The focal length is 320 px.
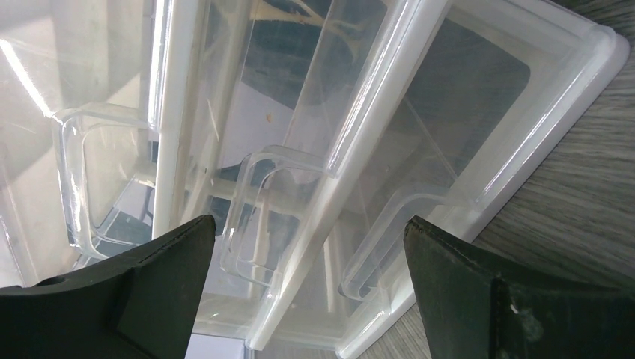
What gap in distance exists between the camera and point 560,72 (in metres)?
0.118

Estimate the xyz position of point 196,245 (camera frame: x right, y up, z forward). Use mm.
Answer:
(-46, -24, 127)

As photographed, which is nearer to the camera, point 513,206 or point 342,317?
point 513,206

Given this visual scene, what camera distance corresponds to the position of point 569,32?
111 mm

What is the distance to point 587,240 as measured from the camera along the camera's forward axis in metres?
0.102

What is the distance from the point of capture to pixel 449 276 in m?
0.100

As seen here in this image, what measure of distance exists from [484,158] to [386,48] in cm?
7.8

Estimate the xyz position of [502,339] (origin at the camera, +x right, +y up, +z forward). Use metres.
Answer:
(0.043, -0.035, 0.072)

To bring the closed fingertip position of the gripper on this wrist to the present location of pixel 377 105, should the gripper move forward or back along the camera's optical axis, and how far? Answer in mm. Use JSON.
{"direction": "back", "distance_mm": 42}

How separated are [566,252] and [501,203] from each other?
33mm

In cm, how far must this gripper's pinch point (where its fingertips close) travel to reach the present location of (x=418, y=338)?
8.7

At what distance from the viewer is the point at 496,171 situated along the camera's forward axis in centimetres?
13.8

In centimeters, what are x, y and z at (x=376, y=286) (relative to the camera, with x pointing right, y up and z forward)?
(3.8, -6.3, 19.7)

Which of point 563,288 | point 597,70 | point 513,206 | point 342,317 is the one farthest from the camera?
point 342,317

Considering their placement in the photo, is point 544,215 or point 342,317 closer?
point 544,215

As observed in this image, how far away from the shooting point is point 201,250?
0.132 m

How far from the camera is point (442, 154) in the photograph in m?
0.159

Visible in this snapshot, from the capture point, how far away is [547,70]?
0.123 meters

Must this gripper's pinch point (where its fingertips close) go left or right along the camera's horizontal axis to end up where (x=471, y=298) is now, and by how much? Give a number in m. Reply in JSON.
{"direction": "right", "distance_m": 0.045}

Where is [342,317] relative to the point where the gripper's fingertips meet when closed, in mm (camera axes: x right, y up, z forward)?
(23, -76, 76)

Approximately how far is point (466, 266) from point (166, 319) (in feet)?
0.302

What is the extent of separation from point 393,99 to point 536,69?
0.223 ft

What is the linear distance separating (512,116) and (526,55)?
24 millimetres

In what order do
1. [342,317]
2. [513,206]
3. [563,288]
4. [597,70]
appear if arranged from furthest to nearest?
[342,317], [513,206], [597,70], [563,288]

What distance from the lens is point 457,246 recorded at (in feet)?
0.337

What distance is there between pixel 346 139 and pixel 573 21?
8.7 cm

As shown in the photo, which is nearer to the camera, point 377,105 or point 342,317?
point 377,105
